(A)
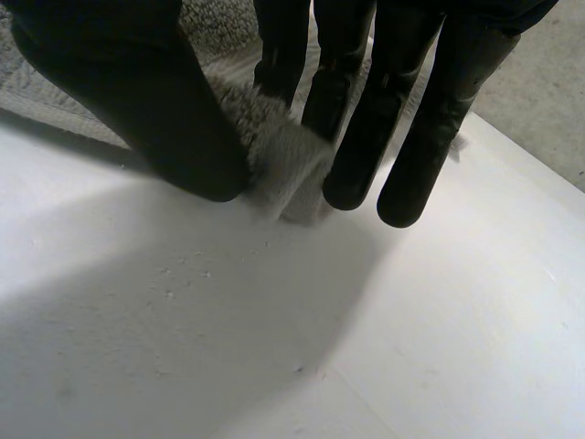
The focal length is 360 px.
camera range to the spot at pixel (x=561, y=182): 472 millimeters.
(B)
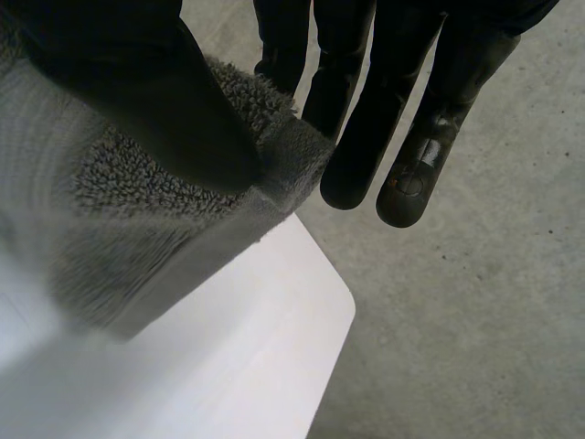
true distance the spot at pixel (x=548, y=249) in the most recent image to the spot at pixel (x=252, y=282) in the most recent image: 521 millimeters.
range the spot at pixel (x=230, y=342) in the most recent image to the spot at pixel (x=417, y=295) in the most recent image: 445 millimeters.
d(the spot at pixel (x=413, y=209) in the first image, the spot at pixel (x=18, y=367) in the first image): 113 millimeters.
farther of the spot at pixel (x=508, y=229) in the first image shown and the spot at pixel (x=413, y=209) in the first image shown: The spot at pixel (x=508, y=229) in the first image shown.
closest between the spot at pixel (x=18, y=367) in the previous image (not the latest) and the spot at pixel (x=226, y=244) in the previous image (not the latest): The spot at pixel (x=18, y=367) in the previous image (not the latest).
